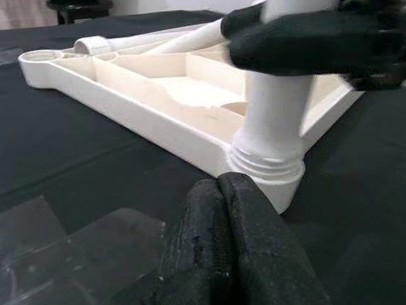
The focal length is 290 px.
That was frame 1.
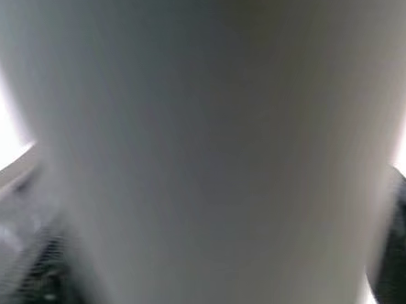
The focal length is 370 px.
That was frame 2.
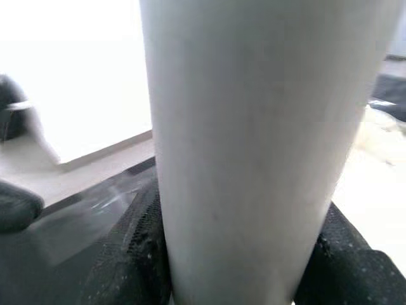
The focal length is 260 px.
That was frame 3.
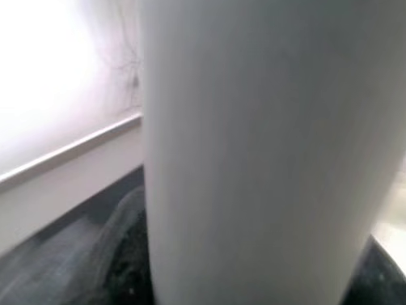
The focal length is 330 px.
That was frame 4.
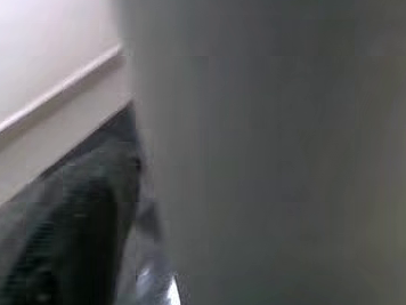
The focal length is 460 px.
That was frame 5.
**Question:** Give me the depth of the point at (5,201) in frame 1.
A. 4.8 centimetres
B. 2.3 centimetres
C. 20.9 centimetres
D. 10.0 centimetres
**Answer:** C

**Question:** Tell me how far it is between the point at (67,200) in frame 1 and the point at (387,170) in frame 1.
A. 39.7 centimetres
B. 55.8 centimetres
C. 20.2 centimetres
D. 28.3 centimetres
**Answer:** D

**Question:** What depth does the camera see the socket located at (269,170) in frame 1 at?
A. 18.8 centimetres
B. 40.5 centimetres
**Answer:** A

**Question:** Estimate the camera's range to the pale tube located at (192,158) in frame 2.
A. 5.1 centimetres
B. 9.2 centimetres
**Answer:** A

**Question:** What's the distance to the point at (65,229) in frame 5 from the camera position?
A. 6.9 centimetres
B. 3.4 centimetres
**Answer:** A

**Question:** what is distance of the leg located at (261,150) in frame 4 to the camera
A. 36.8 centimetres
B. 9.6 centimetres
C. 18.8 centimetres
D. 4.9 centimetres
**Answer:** D

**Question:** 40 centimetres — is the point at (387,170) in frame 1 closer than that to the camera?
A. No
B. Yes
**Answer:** B

